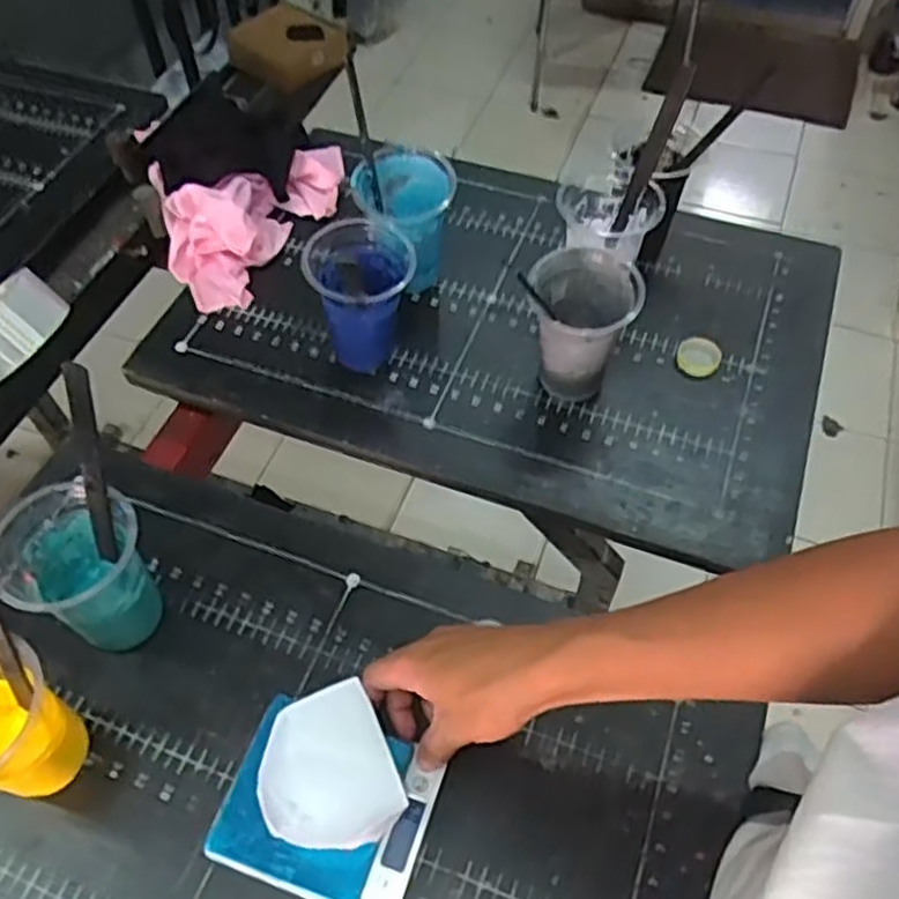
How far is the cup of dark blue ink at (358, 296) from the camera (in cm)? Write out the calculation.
Edge pixels: (359, 217), (359, 374)
Actual size: about 13.5 cm
Size in the image = 374 - 217 = 157 px
Focal length: about 810 px
Distance = focal length * actual size / size in the image = 810 * 13.5 / 157 = 69.6 cm
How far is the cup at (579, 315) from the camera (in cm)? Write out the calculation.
Edge pixels: (584, 247), (584, 400)
Actual size: about 12.7 cm
Size in the image = 400 - 247 = 153 px
Distance = focal length * actual size / size in the image = 810 * 12.7 / 153 = 67.2 cm
